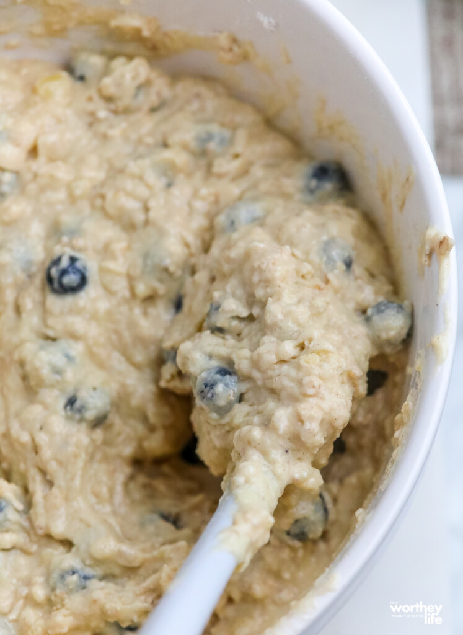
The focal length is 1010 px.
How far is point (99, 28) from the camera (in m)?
0.33
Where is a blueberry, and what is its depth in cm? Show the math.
Pixel: (388, 325)
Endpoints: (387, 299), (390, 352)
Size in pixels = sqrt((390 - 387)^2 + (352 - 299)^2) = 53 px
Actual size ≈ 1.5 cm
Depth = focal length * actual size / size in pixels = 1010 * 1.5 / 53 = 28.6 cm
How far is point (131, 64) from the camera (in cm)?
32.9
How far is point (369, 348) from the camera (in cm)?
28.5
